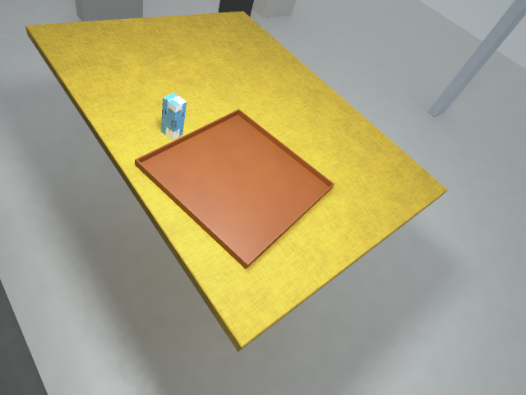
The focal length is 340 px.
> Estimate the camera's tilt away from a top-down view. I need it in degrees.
42 degrees
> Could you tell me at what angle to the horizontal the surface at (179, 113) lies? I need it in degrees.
90 degrees
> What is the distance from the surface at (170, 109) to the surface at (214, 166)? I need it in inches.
5.9 inches
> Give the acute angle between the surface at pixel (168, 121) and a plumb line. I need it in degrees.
0 degrees
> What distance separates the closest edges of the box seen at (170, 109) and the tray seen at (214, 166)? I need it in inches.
0.5 inches
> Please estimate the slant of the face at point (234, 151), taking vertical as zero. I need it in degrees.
90 degrees
